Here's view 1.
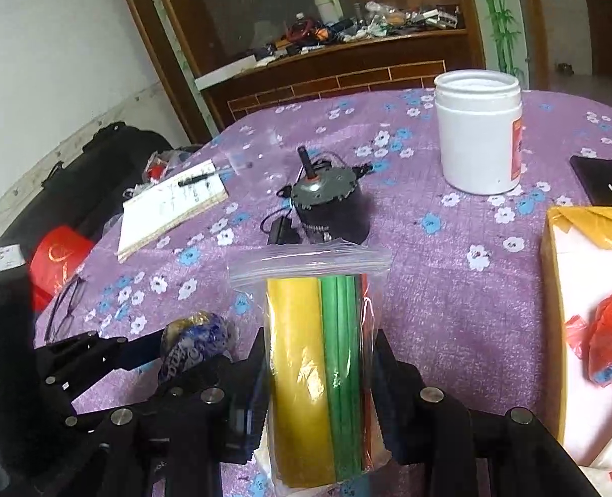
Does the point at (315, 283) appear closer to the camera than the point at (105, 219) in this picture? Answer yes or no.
yes
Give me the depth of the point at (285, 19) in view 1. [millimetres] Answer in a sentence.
Relative to the camera, the point at (285, 19) in view 1 sits at a depth of 1135 millimetres.
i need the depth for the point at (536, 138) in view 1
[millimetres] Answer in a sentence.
The camera's distance to the point at (536, 138) in view 1 comes out to 309 millimetres.
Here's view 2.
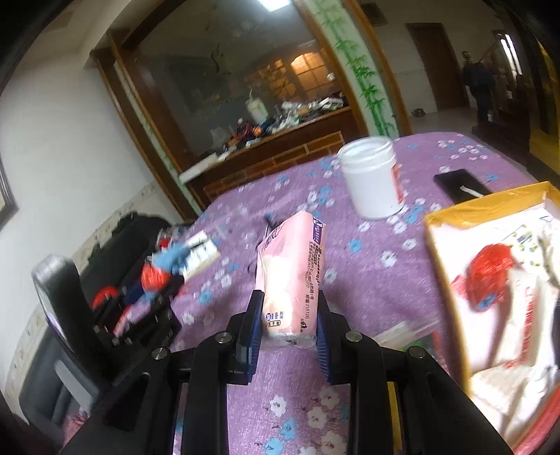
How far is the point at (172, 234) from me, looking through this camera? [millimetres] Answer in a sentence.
From the viewpoint of this photo, the point at (172, 234) is 1200 millimetres away.
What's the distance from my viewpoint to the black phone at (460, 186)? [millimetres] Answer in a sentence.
The depth at the black phone at (460, 186) is 260 millimetres.
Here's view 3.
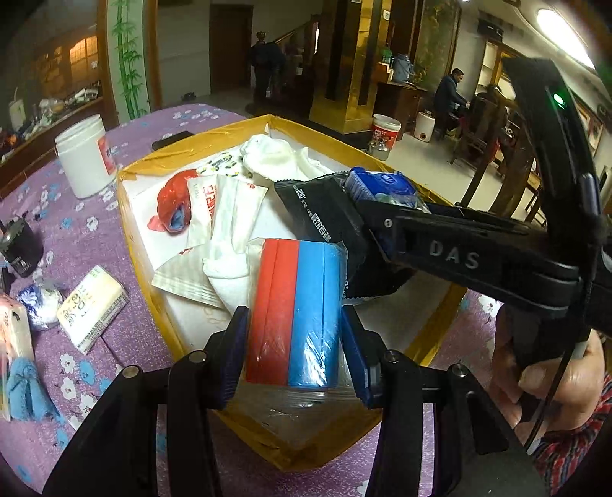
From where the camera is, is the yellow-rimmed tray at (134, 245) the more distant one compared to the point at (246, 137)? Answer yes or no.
no
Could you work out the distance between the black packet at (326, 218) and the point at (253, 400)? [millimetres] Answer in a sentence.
The black packet at (326, 218) and the point at (253, 400) are 125 millimetres apart.
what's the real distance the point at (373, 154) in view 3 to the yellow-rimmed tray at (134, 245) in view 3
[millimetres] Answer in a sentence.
The vector from the point at (373, 154) in view 3 to the yellow-rimmed tray at (134, 245) in view 3 has a length of 2243 millimetres.
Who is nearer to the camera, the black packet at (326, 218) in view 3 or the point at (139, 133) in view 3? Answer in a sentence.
Between the black packet at (326, 218) in view 3 and the point at (139, 133) in view 3, the one that comes first in depth is the black packet at (326, 218) in view 3.
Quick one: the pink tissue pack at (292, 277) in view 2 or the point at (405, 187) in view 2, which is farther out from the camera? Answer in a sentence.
Between the point at (405, 187) in view 2 and the pink tissue pack at (292, 277) in view 2, the one lying at greater depth is the point at (405, 187) in view 2.
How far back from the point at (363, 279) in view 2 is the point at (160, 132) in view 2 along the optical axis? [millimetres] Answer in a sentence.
Behind the point at (363, 279) in view 2, at a greater camera distance, sits the point at (160, 132) in view 2, by 985 millimetres.
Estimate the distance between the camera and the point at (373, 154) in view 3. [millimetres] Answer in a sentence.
From where the picture was taken, the point at (373, 154) in view 3 is about 2005 millimetres away.
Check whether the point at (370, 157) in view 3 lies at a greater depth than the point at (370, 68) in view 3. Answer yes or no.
no
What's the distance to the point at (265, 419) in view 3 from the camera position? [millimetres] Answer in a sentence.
The depth of the point at (265, 419) in view 3 is 100 millimetres.
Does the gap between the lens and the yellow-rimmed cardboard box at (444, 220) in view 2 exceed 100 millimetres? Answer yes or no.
yes
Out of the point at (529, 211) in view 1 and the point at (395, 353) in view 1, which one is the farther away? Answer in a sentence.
Comparing how far the point at (529, 211) in view 1 and the point at (395, 353) in view 1 are from the camera, the farther is the point at (529, 211) in view 1.
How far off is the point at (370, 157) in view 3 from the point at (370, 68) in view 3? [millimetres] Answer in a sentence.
The Euclidean distance from the point at (370, 68) in view 3 to the point at (370, 157) in view 3 measures 2054 millimetres.
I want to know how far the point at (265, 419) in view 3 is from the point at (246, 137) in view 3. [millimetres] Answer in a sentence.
Between the point at (265, 419) in view 3 and the point at (246, 137) in view 3, the distance is 334 millimetres.
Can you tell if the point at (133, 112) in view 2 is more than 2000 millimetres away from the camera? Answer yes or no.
no
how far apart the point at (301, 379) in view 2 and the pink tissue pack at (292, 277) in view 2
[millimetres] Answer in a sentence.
The 3D distance between the point at (301, 379) in view 2 and the pink tissue pack at (292, 277) in view 2 comes to 131 millimetres.
